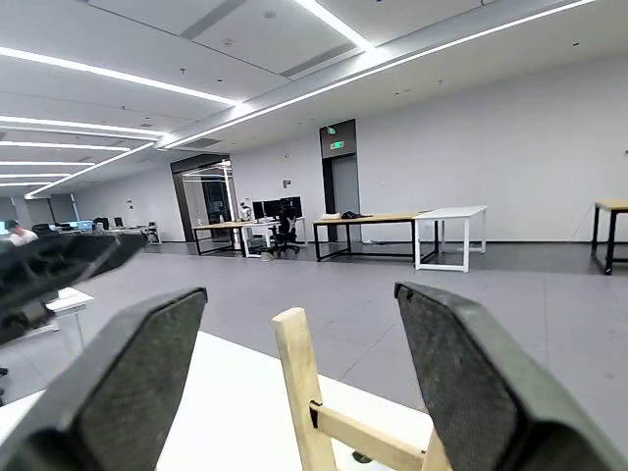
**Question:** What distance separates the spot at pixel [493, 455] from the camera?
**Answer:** around 5.8 centimetres

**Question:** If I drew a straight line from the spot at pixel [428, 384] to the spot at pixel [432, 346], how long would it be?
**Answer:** around 1.1 centimetres

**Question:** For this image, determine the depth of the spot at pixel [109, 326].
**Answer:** around 6.8 centimetres

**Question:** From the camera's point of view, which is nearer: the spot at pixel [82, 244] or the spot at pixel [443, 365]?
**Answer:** the spot at pixel [443, 365]

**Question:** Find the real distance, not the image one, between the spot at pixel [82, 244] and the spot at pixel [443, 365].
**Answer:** around 21.6 centimetres

